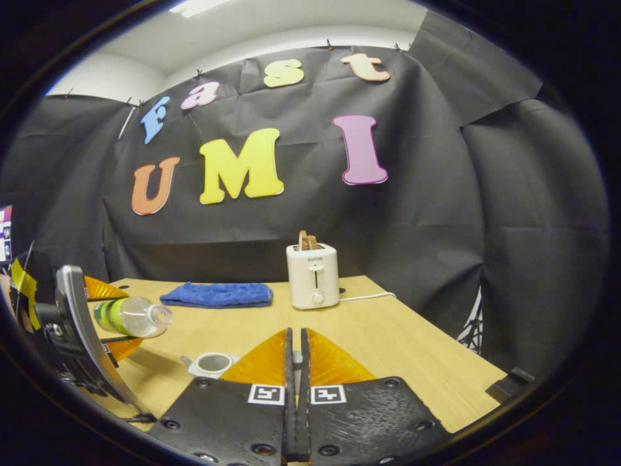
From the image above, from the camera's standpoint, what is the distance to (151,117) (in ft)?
2.688

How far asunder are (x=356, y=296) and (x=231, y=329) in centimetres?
36.2

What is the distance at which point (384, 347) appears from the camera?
296 mm

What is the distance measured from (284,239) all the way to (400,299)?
50.6 centimetres

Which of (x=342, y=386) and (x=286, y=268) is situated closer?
(x=342, y=386)

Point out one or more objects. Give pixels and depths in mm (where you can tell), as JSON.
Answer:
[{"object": "white toaster", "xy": [312, 275], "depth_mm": 496}, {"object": "wooden table", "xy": [401, 350], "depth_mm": 277}, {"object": "lit screen", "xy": [2, 233]}, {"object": "bottle", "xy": [132, 316]}, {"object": "teapot", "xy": [211, 364]}, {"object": "folded blue towel", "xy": [217, 294], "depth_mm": 556}]

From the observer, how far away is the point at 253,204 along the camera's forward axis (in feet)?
2.415

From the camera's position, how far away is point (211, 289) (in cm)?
59.0

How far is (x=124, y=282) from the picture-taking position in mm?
645

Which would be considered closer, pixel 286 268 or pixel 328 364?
pixel 328 364

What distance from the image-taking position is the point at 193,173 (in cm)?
75.4

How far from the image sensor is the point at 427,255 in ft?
2.190

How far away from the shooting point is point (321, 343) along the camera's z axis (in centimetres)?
12.0

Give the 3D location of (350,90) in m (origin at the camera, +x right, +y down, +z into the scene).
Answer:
(0.189, -0.709, 0.702)

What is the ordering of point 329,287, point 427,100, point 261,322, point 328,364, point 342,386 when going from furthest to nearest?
point 427,100 → point 329,287 → point 261,322 → point 328,364 → point 342,386

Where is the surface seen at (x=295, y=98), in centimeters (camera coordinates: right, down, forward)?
(-5.5, -69.0, 75.1)

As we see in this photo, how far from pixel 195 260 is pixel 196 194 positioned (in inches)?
11.97

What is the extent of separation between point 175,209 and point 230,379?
0.873 m
